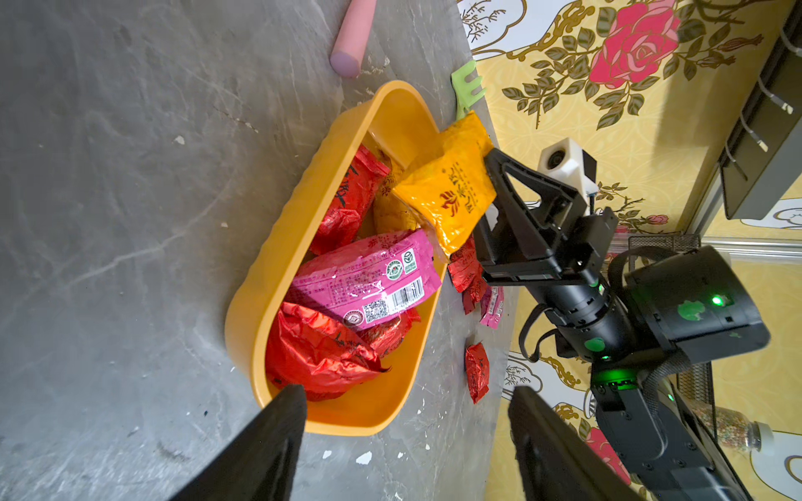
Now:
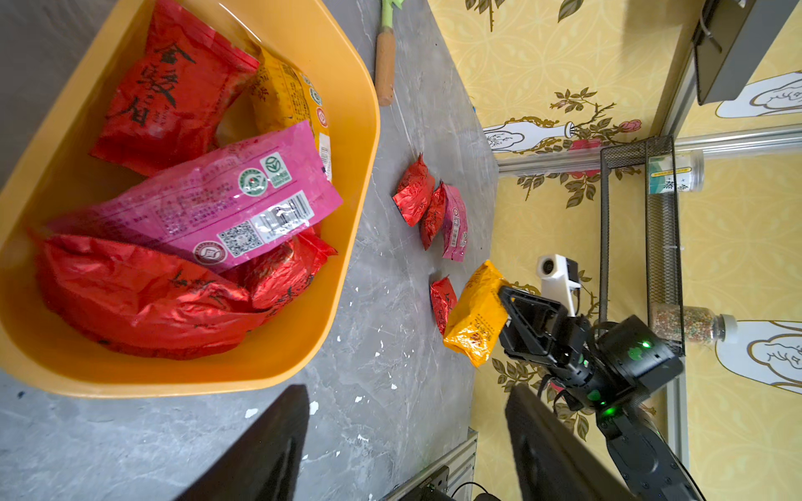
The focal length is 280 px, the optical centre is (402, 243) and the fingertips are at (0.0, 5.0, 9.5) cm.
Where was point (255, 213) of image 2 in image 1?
[390, 292]
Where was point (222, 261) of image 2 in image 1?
[358, 325]
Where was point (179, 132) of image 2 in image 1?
[340, 224]
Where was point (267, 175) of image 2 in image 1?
[403, 265]
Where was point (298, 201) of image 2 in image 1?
[417, 284]
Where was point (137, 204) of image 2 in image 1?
[320, 280]
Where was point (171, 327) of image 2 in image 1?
[329, 377]
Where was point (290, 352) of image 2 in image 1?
[379, 407]
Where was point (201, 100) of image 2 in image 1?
[358, 202]
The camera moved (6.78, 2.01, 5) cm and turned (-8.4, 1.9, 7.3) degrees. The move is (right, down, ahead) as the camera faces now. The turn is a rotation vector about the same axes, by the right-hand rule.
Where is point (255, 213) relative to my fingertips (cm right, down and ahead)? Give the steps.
Same point in image 1: (390, 292)
Lens distortion: small
With the camera's turn undone = (390, 292) rotated by (8.4, -1.9, -7.3) degrees = (385, 252)
Parallax in x = 385 - 255 = 130 px
Pixels from centre = 385 - 402 = -17 px
Depth = (focal length * move right - pixels from centre * move ahead) / parallax = (280 * 6.78 - (-17) * 5) / 130 = (1898.4 - (-85)) / 130 = 1983.4 / 130 = 15.3 cm
Right of the camera = (x - centre x) * depth / focal length = (255 - 402) * 15.3 / 280 = -8.0 cm
Down from the camera = (y - centre y) * depth / focal length = (213 - 243) * 15.3 / 280 = -1.6 cm
Offset = (right, down, depth) - fingertips = (-8.0, -1.6, 15.3) - (0.0, 5.0, 9.5) = (-8.0, -6.6, 5.8) cm
Would the fingertips close on that exact spot? no
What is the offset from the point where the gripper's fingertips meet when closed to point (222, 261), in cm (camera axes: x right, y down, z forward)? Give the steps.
Same point in image 1: (358, 325)
Lens distortion: small
With the camera's turn undone = (358, 325) rotated by (8.4, -1.9, -7.3) degrees = (358, 288)
Parallax in x = 358 - 222 = 136 px
Pixels from centre = 358 - 402 = -44 px
Depth = (focal length * move right - pixels from centre * move ahead) / parallax = (280 * 6.78 - (-44) * 5) / 136 = (1898.4 - (-220)) / 136 = 2118.4 / 136 = 15.6 cm
Right of the camera = (x - centre x) * depth / focal length = (222 - 402) * 15.6 / 280 = -10.0 cm
Down from the camera = (y - centre y) * depth / focal length = (261 - 243) * 15.6 / 280 = 1.0 cm
Offset = (right, down, depth) - fingertips = (-10.0, 1.0, 15.6) - (0.0, 5.0, 9.5) = (-10.0, -4.0, 6.1) cm
Would the fingertips close on that exact spot? no
